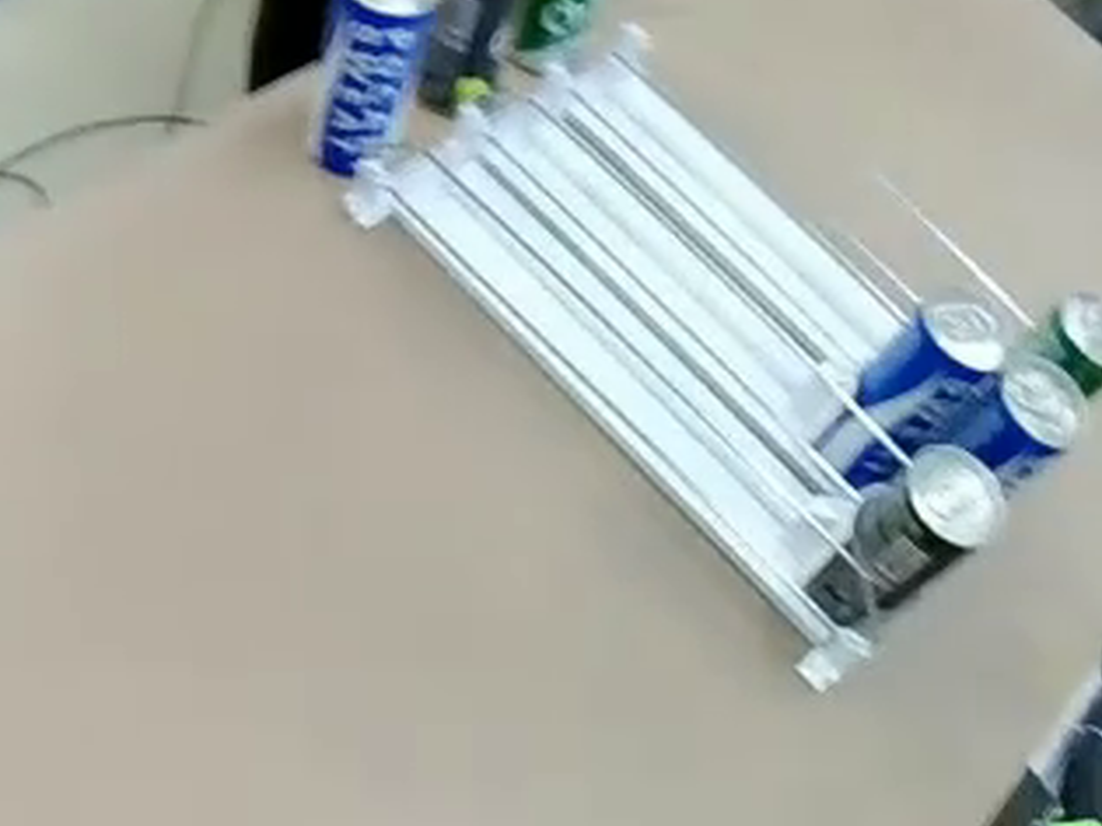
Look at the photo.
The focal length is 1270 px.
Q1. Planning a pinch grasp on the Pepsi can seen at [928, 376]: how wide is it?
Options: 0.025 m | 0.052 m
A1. 0.052 m

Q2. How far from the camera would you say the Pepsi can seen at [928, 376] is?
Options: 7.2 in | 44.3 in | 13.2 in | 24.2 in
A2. 24.2 in

